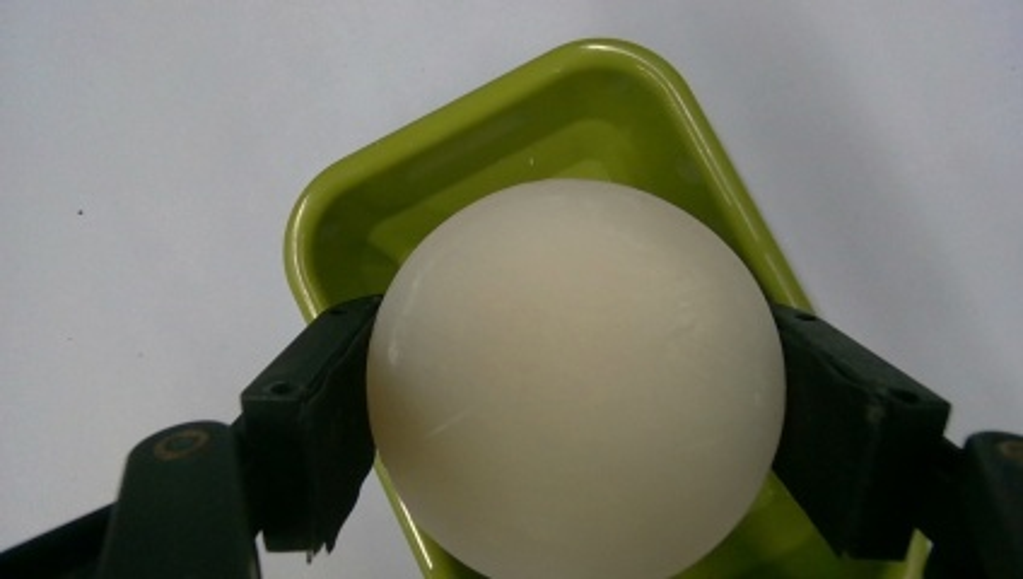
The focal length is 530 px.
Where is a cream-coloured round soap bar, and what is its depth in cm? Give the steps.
Position in the image: (577, 372)
Opposite edges: (370, 379), (782, 379)
Size in the image = 782 - 370 = 412 px
Real size ≈ 6.2 cm
Distance = focal length · real size / size in the image = 530 · 6.2 / 412 = 8.0 cm
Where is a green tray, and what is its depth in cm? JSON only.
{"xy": [592, 114], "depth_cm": 12.1}
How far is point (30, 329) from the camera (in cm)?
15.1
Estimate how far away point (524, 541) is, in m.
0.075
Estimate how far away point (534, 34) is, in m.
0.144
